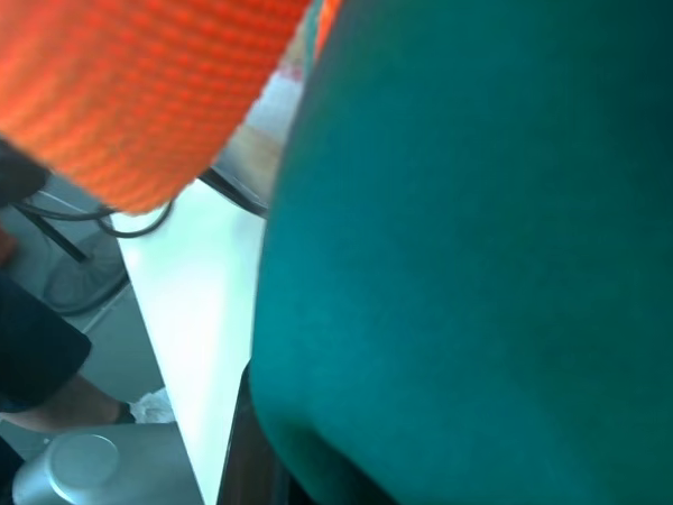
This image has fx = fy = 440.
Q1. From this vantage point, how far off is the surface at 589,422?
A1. 51 millimetres

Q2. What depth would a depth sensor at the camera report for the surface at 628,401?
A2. 51 millimetres

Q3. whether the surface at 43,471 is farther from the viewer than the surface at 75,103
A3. yes

